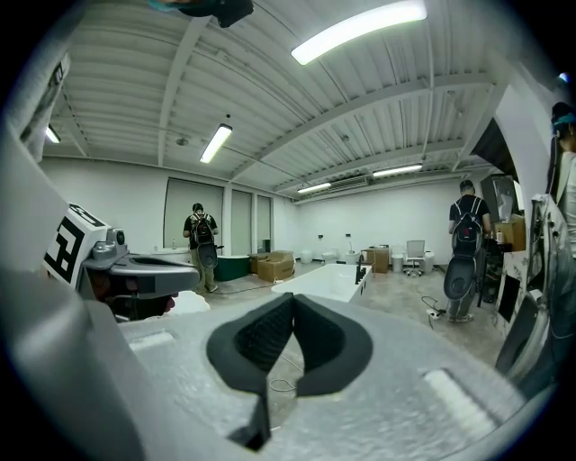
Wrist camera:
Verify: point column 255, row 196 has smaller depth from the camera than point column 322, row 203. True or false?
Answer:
true
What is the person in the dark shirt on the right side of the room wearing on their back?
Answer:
A backpack.
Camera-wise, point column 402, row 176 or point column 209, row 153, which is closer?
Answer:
point column 209, row 153
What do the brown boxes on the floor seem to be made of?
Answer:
Cardboard.
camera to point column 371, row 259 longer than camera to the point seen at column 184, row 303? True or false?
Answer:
true
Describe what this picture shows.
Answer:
A fisheye view from a gripper shows a large white room with people wearing backpacks, some furniture and boxes, and long lights on the ceiling.
